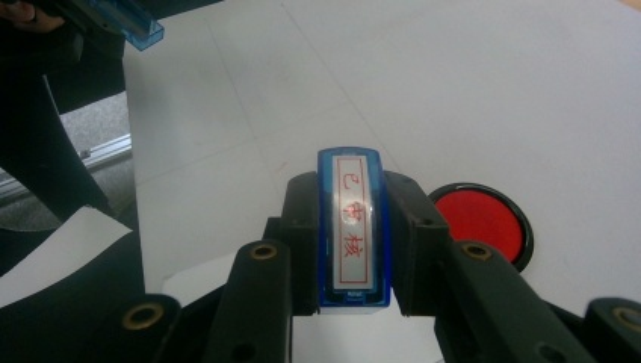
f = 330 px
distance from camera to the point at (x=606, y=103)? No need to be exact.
It's 264 millimetres away.

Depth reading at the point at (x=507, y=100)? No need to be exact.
The point at (x=507, y=100) sits about 278 millimetres away.

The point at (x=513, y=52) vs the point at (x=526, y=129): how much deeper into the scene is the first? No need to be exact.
50 millimetres.

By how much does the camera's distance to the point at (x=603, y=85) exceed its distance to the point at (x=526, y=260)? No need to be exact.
About 83 millimetres further away.

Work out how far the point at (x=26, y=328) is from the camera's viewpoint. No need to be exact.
Maybe 223 millimetres.

